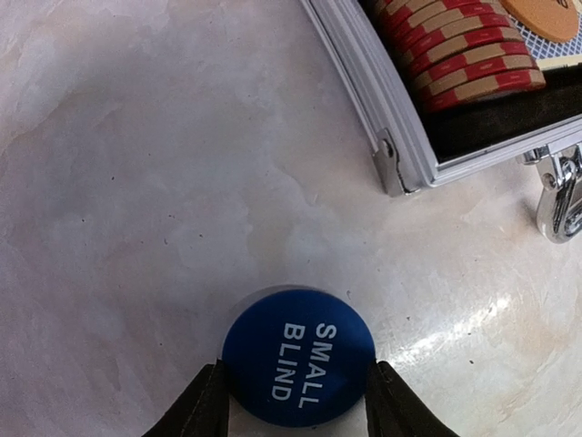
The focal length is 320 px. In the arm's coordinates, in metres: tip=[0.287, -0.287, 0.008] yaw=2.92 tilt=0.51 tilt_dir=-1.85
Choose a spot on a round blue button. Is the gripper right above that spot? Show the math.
Round blue button: at (297, 352)
Spot straight below the gripper: (296, 378)
Error right in the picture: about 0.001 m
Error up in the picture: about 0.009 m
Picture right, in the arm's axes = (cos(yaw), sin(yaw)) = (cos(2.92), sin(2.92)) = (-0.976, 0.220)
Picture up, in the arm's axes = (-sin(yaw), cos(yaw)) = (-0.220, -0.976)
Move = error right * picture right + error up * picture up = 0.001 * (-0.976, 0.220) + 0.009 * (-0.220, -0.976) = (-0.003, -0.009) m
New position = tip + move = (0.287, -0.287) + (-0.003, -0.009) = (0.284, -0.296) m
Length of the move = sqrt((-0.003)^2 + (-0.009)^2) = 0.009 m
Lined up (within 0.02 m)? 0.009 < 0.02, so yes
